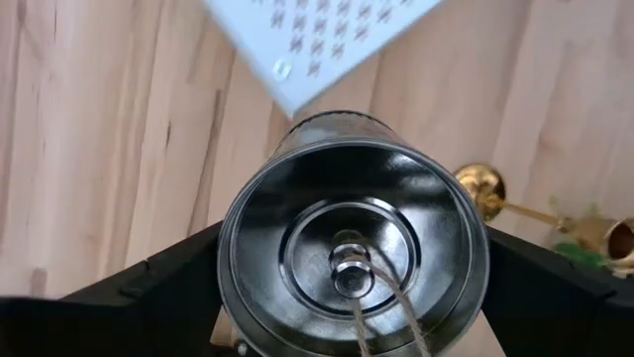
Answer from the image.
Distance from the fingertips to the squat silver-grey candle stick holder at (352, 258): 29 millimetres.
